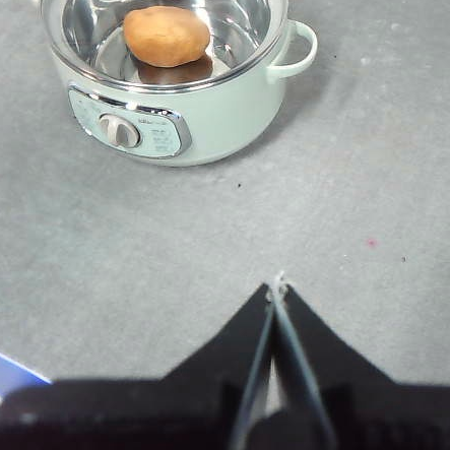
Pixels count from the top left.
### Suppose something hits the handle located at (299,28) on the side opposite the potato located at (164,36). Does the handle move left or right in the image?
left

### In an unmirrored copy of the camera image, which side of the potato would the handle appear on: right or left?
right

